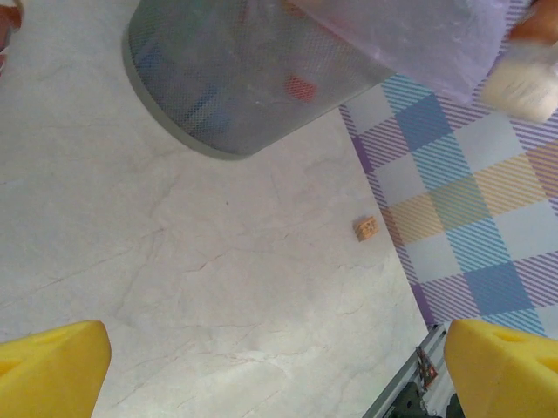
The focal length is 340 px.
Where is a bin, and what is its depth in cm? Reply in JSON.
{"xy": [231, 74], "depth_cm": 29.9}
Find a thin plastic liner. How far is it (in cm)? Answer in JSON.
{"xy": [440, 43], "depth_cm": 23.0}
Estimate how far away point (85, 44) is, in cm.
33.4
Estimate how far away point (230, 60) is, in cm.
29.0
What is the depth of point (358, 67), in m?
0.276
